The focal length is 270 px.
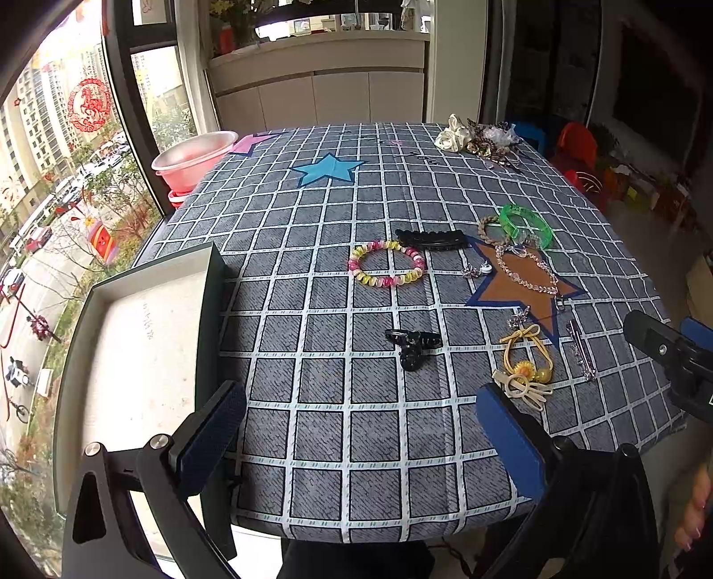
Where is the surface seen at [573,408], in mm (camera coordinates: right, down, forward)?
(179, 87, 167)

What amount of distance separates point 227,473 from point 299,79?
1.53 m

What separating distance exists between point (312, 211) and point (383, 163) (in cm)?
17.2

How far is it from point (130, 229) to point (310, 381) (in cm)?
119.6

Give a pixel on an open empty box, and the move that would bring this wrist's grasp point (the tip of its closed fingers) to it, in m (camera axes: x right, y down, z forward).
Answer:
(143, 356), offset (-0.211, 0.016, 0.073)

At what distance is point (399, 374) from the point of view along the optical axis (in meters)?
0.20

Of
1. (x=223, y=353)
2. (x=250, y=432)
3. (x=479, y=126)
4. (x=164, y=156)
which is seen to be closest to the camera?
(x=250, y=432)

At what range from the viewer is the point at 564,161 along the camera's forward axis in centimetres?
112.6

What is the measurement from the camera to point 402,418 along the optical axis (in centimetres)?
17.8

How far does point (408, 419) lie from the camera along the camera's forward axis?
178 mm

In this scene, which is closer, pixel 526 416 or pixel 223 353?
pixel 526 416

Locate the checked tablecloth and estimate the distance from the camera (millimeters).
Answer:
[339,414], 182 millimeters

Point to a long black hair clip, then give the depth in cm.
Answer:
(432, 239), 28.3 cm

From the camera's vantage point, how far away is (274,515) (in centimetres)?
13.6

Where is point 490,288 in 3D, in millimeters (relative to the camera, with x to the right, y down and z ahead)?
(127, -16, 246)

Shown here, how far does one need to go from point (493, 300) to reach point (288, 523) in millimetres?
248

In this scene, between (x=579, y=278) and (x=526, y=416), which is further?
(x=579, y=278)

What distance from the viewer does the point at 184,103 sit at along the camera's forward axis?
0.96 m

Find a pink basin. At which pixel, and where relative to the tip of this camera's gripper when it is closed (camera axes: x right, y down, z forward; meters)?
[192,161], offset (-0.616, -0.563, 0.642)

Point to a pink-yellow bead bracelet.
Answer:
(387, 268)

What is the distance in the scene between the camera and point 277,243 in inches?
11.62

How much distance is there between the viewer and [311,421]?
179mm
